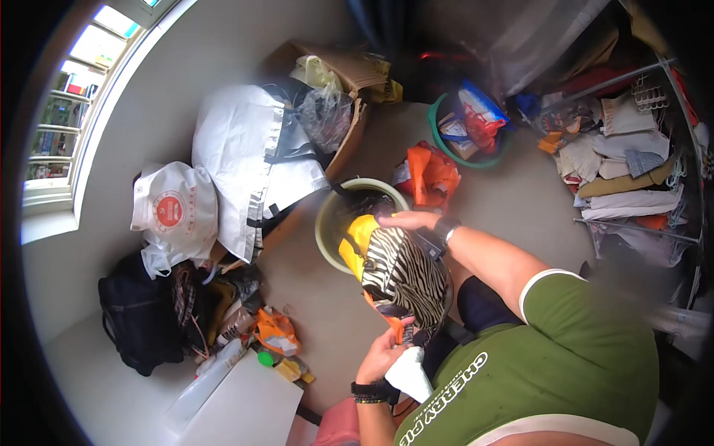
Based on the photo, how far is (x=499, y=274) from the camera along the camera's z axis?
0.315m

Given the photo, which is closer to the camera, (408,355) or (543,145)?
(408,355)

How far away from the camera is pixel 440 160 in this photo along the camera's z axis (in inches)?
36.40

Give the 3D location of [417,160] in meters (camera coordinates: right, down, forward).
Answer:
(0.176, -0.281, 0.854)

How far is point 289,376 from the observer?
1.055 m

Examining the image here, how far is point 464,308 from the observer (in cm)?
58.5

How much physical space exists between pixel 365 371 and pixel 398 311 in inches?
5.28

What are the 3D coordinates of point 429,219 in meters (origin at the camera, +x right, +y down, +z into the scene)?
(0.115, -0.026, 0.452)

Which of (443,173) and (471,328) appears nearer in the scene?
(471,328)

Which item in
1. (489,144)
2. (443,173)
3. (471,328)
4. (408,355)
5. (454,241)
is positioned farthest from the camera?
(443,173)

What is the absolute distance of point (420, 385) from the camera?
0.287 m

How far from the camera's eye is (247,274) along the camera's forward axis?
1.118 meters

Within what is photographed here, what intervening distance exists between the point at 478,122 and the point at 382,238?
0.694 meters

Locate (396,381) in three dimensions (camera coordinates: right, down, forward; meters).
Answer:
(0.041, 0.255, 0.328)

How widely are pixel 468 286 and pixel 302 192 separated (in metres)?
0.531

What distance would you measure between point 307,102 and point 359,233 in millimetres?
412

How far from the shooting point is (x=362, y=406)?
0.324 metres

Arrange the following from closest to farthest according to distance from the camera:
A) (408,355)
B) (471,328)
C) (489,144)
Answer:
1. (408,355)
2. (471,328)
3. (489,144)

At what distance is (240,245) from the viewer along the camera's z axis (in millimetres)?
609

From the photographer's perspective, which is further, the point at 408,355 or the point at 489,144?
the point at 489,144

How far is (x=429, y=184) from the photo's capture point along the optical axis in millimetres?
969

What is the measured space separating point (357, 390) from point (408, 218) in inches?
14.12

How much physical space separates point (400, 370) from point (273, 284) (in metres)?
1.036
